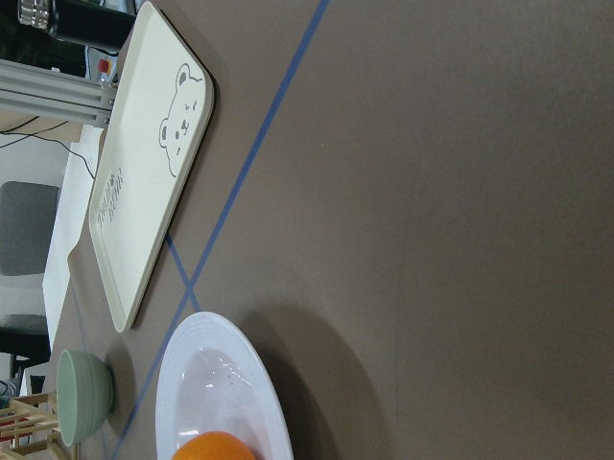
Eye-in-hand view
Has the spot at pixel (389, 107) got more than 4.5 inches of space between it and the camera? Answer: Yes
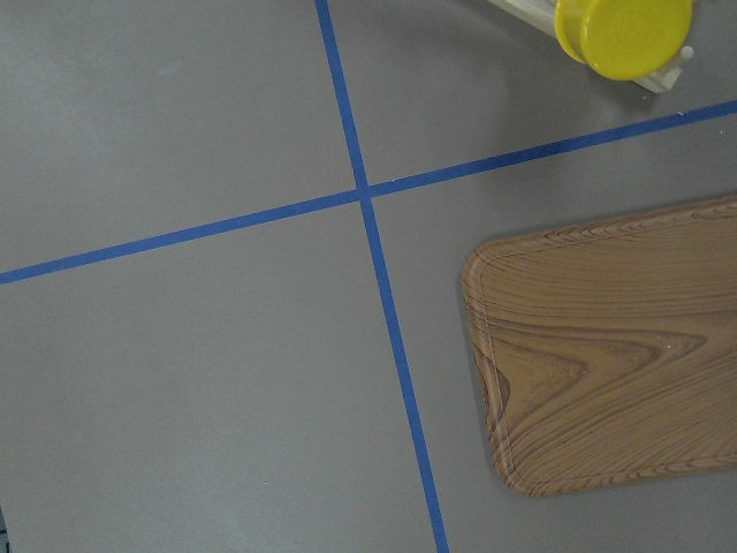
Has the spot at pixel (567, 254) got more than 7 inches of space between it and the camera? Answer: Yes
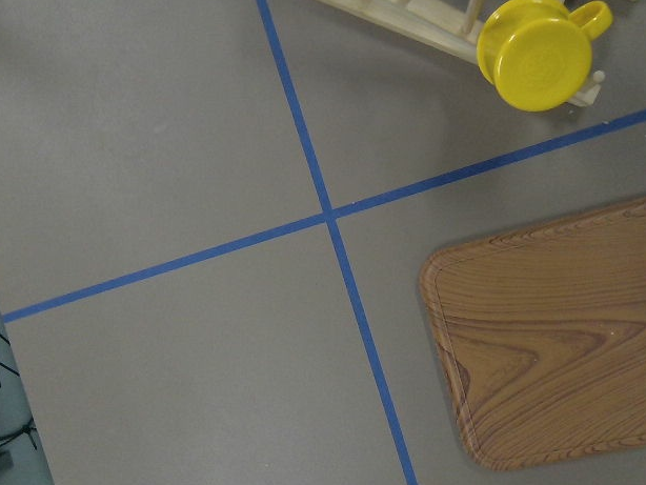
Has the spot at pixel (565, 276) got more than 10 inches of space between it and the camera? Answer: Yes
